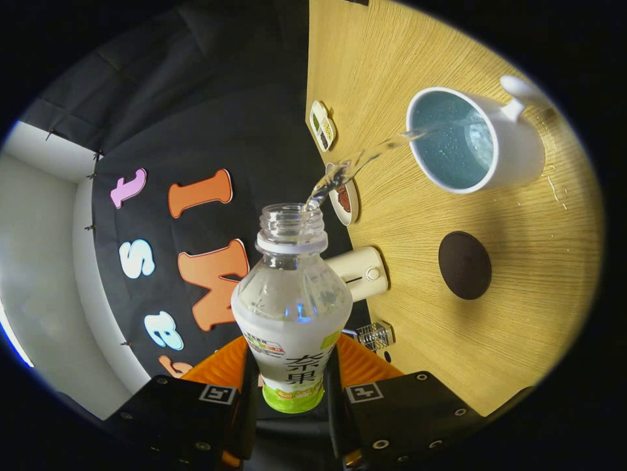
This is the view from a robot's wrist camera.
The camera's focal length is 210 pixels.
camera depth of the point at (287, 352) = 8cm
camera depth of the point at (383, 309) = 54cm
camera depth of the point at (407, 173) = 29cm
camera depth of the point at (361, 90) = 29cm
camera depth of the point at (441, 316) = 28cm
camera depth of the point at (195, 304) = 73cm
